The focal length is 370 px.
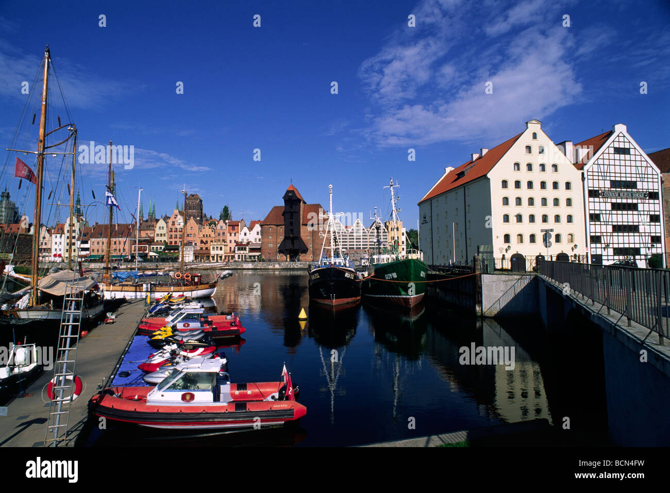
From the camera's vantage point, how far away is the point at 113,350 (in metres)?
19.3

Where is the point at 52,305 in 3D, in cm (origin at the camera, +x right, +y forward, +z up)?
(-2159, 2795, -448)

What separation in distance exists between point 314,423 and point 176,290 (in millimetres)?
38337

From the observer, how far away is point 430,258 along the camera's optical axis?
5806cm

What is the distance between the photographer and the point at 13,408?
11438 millimetres

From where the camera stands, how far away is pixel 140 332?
2517cm

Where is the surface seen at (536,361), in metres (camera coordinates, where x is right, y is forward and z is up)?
(11.61, 21.02, -6.60)

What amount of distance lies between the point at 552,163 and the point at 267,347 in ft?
118

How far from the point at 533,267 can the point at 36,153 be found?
135 feet

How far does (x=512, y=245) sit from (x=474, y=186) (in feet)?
26.7

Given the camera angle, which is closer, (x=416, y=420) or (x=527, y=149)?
(x=416, y=420)

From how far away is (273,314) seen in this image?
127ft

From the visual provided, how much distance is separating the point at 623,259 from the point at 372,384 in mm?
37636

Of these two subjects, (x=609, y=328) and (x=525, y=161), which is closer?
(x=609, y=328)

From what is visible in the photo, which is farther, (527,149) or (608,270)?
(527,149)

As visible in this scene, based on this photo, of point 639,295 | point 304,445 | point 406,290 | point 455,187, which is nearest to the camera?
point 639,295

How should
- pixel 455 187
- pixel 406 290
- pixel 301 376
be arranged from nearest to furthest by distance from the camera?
pixel 301 376 → pixel 406 290 → pixel 455 187

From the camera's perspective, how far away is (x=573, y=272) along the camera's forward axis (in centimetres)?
1877

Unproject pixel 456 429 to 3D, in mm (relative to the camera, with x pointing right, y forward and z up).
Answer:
(4285, 12898, -6450)

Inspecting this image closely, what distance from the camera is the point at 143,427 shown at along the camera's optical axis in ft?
38.8

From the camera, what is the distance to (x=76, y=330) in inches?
1161

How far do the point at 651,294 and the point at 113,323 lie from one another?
30823 mm

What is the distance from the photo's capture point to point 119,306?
124 feet
